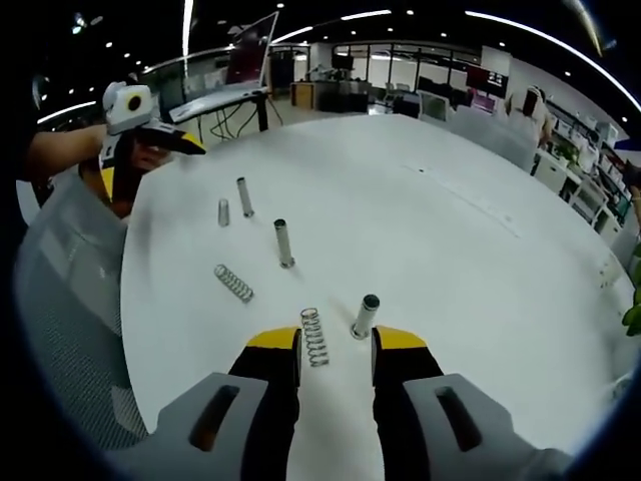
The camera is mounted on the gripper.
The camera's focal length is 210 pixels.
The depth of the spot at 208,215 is 0.291 meters.
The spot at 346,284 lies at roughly 0.213 meters from the camera.
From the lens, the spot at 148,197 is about 0.341 meters away.
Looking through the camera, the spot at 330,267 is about 0.228 meters away.
